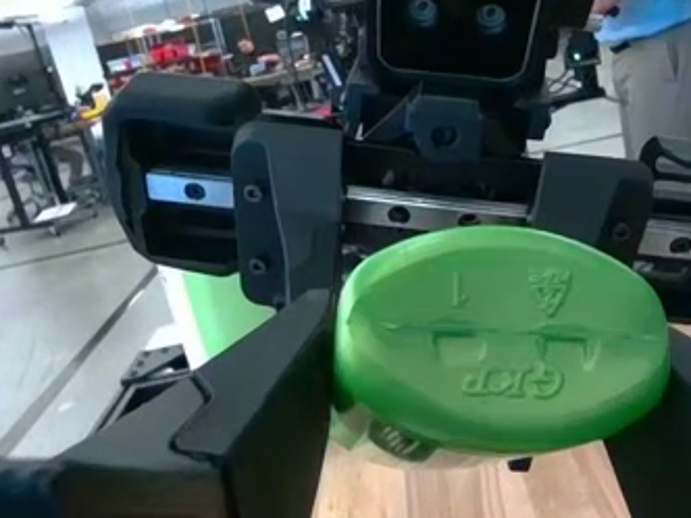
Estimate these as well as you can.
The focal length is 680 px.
**Would the surface at (x=444, y=408) be farther from the viewpoint than the surface at (x=113, y=138)? Yes or no?**
no

**How far from the camera would you say the surface at (x=192, y=240) is?**
219 millimetres

**Compute the depth of the surface at (x=275, y=340) in camera coordinates.**
88 millimetres

**Need depth of the surface at (x=128, y=9) from the camera.**
4896 millimetres

**From the camera, how far is the surface at (x=361, y=333)?**
80 millimetres

**How far off is the surface at (x=327, y=481) from whoever took this picture?**
480 millimetres

